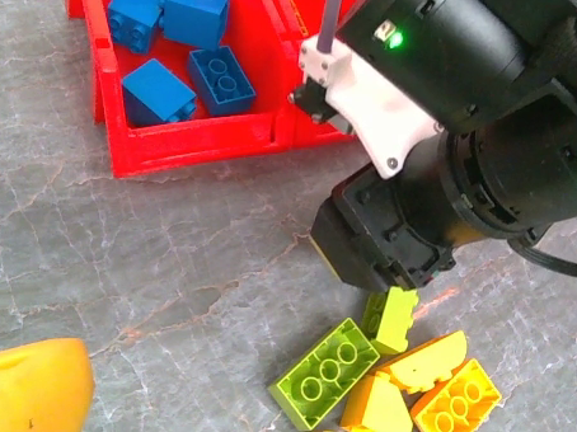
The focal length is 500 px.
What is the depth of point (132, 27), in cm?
34.7
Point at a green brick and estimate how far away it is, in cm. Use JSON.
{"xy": [319, 381], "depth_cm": 29.2}
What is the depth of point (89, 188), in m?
0.311
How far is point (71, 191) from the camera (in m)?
0.306
